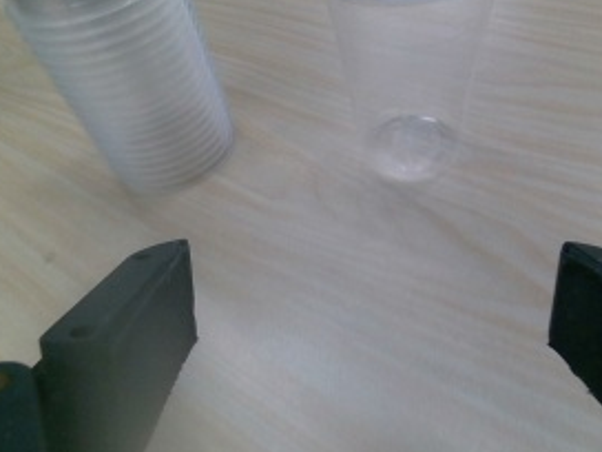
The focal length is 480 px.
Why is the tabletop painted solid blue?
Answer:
The tabletop isn't blue; it's a light surface with a wood-grain look.
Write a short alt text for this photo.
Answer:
A gripper's dark jaws over a light wood-grain surface, with a stack of clear cups and a separate clear cup beyond them.
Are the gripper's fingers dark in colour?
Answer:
Yes, they are dark.
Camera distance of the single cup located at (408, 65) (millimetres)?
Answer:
190 millimeters
